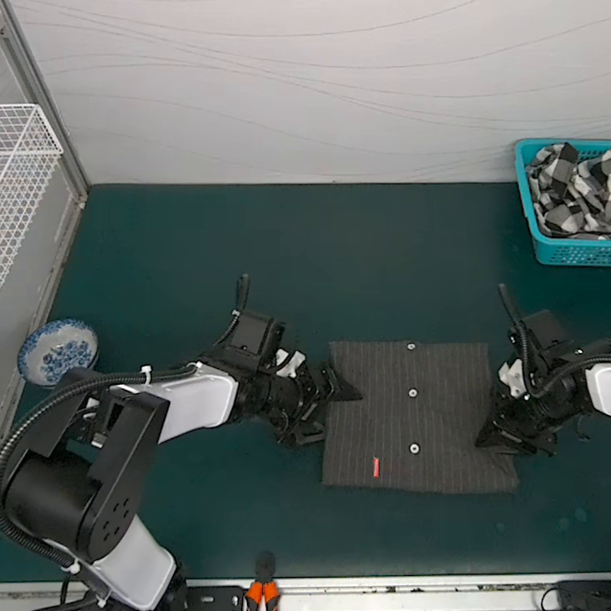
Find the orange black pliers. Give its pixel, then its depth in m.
(265, 588), 0.765 m
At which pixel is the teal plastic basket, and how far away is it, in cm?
(550, 251), 107.0 cm
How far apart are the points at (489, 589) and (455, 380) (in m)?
0.281
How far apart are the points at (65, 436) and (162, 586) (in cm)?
25.7
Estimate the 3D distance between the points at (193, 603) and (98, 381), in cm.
41.4
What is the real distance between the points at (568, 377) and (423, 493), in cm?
29.2
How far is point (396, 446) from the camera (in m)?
0.858
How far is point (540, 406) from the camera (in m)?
0.765
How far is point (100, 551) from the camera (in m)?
0.460
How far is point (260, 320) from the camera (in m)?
0.789
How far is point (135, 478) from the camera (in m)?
0.475
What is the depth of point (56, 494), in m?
0.458
